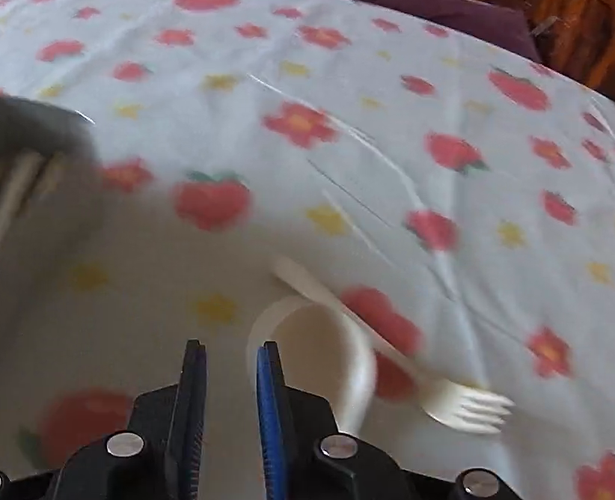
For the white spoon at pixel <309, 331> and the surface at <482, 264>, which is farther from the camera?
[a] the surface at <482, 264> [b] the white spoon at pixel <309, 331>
a
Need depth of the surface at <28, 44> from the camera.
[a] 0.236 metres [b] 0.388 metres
b
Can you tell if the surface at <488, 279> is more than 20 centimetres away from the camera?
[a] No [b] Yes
b
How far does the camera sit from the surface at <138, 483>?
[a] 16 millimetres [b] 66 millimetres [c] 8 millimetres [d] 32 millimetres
b
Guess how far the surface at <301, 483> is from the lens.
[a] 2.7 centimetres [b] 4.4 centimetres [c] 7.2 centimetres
c
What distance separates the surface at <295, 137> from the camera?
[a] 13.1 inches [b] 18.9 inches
a
